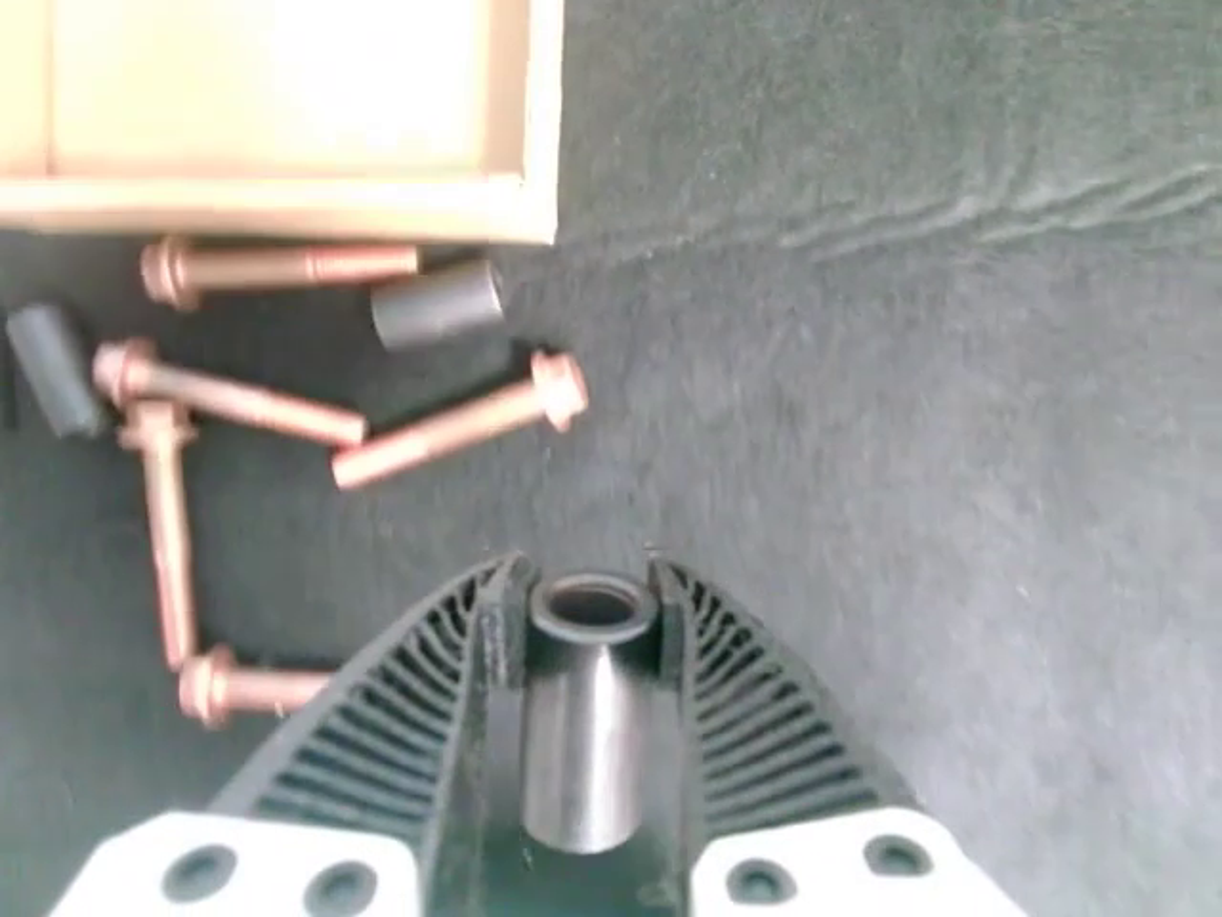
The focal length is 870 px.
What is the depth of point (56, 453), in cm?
27.5
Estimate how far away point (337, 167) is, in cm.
24.4
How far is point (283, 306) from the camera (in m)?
0.262
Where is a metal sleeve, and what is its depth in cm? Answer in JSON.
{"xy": [577, 717], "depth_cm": 12.0}
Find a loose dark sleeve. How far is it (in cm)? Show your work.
Position in the image: (436, 304)
Opposite edges: (372, 324), (497, 288)
Size in pixels = √((497 − 372)² + (324 − 288)²) = 130 px
Real size ≈ 3.6 cm
Depth = focal length × real size ÷ size in pixels = 870 × 3.6 ÷ 130 = 24.1 cm
